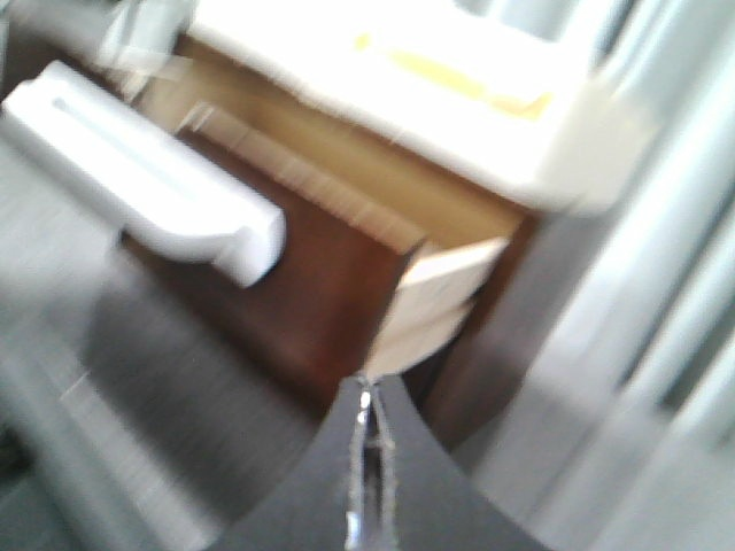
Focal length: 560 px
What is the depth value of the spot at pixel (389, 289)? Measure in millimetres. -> 224
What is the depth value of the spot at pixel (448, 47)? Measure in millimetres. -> 347
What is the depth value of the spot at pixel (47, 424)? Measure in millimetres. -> 359
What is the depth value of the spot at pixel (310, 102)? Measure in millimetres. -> 402
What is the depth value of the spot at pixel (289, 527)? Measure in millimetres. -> 65
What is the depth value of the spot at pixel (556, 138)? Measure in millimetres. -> 315
